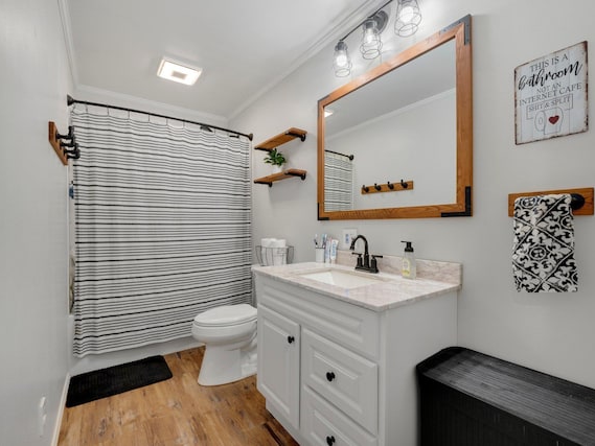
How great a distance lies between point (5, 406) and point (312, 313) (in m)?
0.99

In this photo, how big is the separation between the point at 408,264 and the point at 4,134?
1512 millimetres

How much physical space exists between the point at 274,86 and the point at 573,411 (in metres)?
2.69

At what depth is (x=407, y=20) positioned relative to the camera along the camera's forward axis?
4.64 ft

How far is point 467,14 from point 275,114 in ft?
5.30

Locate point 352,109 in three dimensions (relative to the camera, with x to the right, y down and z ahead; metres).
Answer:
(0.35, -0.72, 1.76)

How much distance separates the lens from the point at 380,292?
1122 millimetres

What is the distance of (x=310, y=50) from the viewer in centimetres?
208

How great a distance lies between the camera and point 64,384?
182 cm

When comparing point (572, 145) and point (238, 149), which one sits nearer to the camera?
point (572, 145)

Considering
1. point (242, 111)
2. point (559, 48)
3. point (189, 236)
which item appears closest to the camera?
point (559, 48)

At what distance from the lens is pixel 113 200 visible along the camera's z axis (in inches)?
86.3

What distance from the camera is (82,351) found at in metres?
2.09

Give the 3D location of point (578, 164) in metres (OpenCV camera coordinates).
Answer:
(0.96, -0.20, 0.95)

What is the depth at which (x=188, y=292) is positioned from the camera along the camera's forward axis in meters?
2.51

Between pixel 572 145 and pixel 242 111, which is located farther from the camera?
pixel 242 111

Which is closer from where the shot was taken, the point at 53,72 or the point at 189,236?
the point at 53,72

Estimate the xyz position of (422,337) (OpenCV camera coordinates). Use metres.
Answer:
(0.50, 0.45, 1.10)

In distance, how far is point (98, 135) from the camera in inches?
84.1

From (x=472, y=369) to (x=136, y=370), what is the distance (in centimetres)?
231

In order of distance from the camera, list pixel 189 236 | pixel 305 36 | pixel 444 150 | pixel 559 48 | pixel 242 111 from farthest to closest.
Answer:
pixel 242 111 → pixel 189 236 → pixel 305 36 → pixel 444 150 → pixel 559 48

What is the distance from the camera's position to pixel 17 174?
838 mm

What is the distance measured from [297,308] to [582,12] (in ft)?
5.10
